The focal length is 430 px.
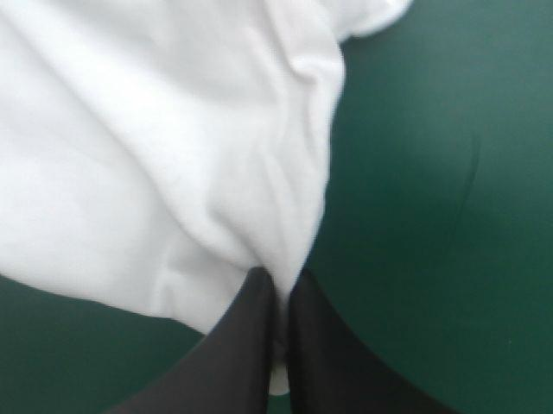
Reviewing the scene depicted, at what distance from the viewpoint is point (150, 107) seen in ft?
0.415

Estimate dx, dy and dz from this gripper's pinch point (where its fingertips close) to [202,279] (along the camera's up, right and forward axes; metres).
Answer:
(0.003, -0.025, 0.014)

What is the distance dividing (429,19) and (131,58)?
3.34 inches

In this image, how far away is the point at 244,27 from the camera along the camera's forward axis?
0.397ft

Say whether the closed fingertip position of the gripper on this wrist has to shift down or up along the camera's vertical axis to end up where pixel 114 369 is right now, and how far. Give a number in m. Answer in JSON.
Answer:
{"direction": "down", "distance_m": 0.044}

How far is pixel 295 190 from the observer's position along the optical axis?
0.401 ft

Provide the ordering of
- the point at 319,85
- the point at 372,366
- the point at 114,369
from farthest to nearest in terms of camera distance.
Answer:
the point at 114,369 > the point at 319,85 > the point at 372,366

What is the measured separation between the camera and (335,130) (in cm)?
13.2

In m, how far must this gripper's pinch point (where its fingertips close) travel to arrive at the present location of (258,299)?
0.026

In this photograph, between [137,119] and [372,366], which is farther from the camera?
[137,119]

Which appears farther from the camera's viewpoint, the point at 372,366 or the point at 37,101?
the point at 37,101

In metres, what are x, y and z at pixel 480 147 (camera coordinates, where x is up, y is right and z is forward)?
(0.012, 0.061, 0.127)

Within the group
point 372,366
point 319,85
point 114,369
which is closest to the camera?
point 372,366

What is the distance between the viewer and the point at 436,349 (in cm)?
15.2

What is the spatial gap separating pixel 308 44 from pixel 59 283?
11.1cm

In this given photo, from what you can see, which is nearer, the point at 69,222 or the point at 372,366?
the point at 372,366

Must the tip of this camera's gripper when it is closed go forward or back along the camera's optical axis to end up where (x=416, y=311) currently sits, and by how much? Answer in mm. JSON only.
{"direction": "forward", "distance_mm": 27}

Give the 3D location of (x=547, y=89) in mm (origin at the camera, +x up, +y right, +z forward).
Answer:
(27, 75, 119)

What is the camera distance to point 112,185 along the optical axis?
0.138 m

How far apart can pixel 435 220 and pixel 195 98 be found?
84 millimetres

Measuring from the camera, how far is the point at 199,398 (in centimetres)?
6.2

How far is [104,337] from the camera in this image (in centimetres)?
17.4

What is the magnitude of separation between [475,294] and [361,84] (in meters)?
0.079

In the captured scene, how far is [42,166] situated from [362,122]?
10.3 cm

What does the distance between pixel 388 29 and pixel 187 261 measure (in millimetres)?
92

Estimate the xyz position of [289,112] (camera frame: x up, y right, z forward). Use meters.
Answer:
(0.022, 0.004, 0.124)

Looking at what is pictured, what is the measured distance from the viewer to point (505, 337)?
146mm
